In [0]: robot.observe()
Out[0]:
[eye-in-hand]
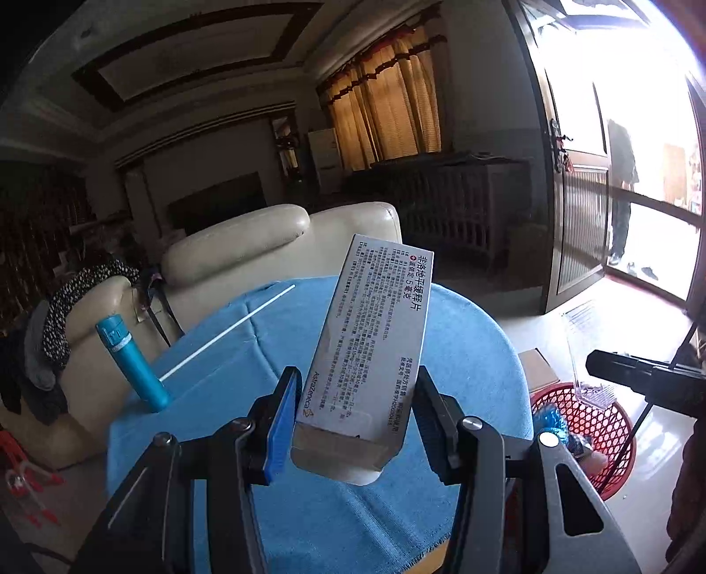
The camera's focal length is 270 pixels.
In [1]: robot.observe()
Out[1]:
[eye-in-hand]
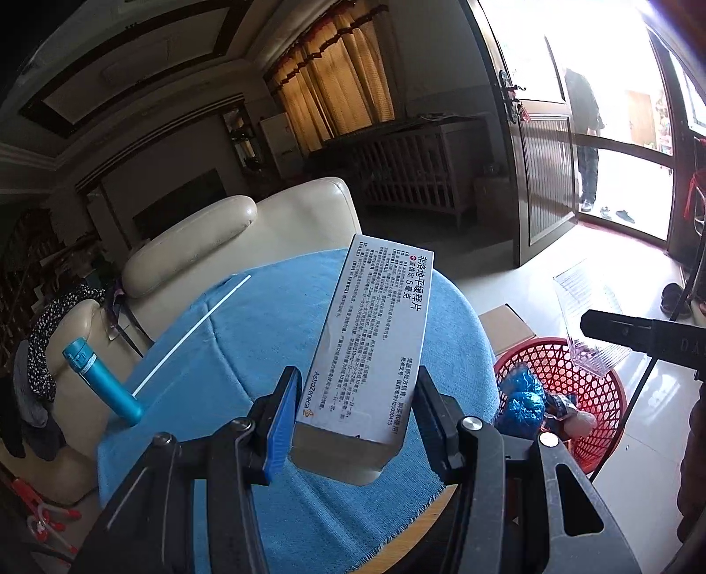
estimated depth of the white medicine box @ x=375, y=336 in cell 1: 11.5 cm
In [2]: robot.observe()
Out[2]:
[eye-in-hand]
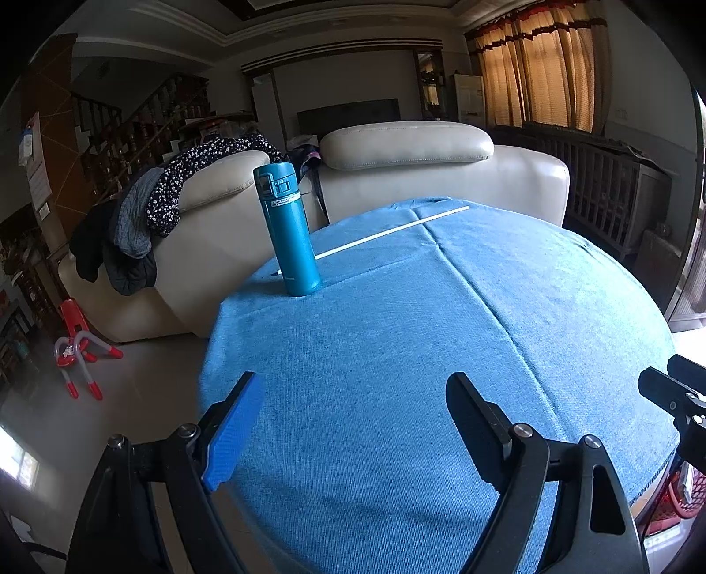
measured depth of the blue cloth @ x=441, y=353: 31.9 cm
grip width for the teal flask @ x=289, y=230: 6.0 cm
